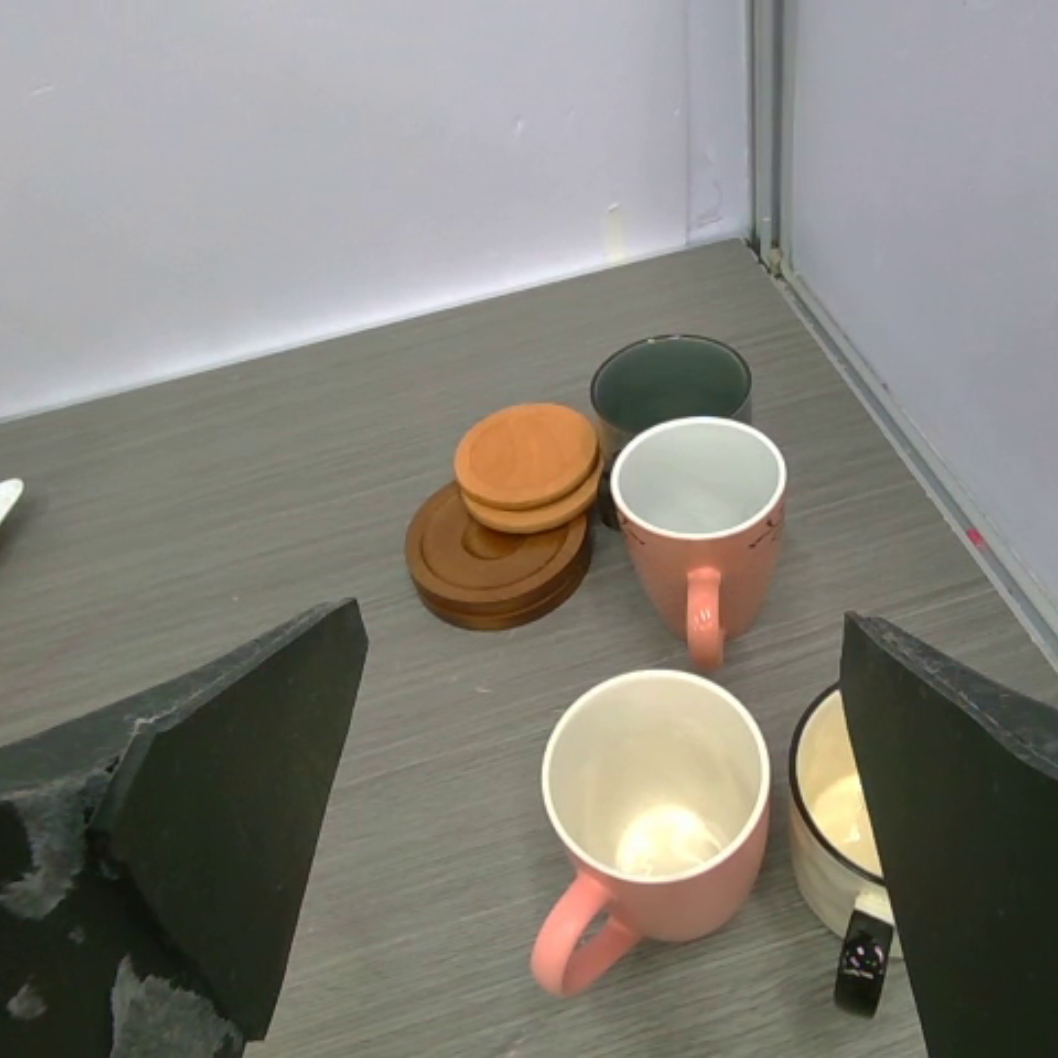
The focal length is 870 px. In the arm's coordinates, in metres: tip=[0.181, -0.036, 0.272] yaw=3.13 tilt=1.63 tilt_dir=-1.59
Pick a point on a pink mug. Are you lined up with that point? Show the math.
Pink mug: pixel (655, 776)
Where the gripper would land if it went straight down: (707, 1029)
Offset right in the picture ≈ -0.012 m
Offset up in the picture ≈ 0.085 m
Picture right, in the arm's axes = (cos(yaw), sin(yaw)) = (cos(3.13), sin(3.13)) = (-1.000, 0.012)
Picture up, in the arm's axes = (-sin(yaw), cos(yaw)) = (-0.012, -1.000)
Move = offset right × picture right + offset up × picture up = -0.012 × (-1.000, 0.012) + 0.085 × (-0.012, -1.000) = (0.011, -0.085) m
New position = tip + move = (0.181, -0.036) + (0.011, -0.085) = (0.192, -0.121) m
Distance to move = √(0.011² + (-0.085)²) = 0.086 m
Lined up (within 0.02 m)? 0.086 ≥ 0.02, so no
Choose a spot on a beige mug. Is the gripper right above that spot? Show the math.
Beige mug: pixel (836, 860)
Where the gripper would land if it went straight down: (707, 1029)
Offset right in the picture ≈ 0.054 m
Offset up in the picture ≈ 0.034 m
Picture right, in the arm's axes = (cos(yaw), sin(yaw)) = (cos(3.13), sin(3.13)) = (-1.000, 0.012)
Picture up, in the arm's axes = (-sin(yaw), cos(yaw)) = (-0.012, -1.000)
Move = offset right × picture right + offset up × picture up = 0.054 × (-1.000, 0.012) + 0.034 × (-0.012, -1.000) = (-0.054, -0.033) m
New position = tip + move = (0.181, -0.036) + (-0.054, -0.033) = (0.127, -0.069) m
Distance to move = √((-0.054)² + (-0.033)²) = 0.063 m
Lined up (within 0.02 m)? 0.063 ≥ 0.02, so no
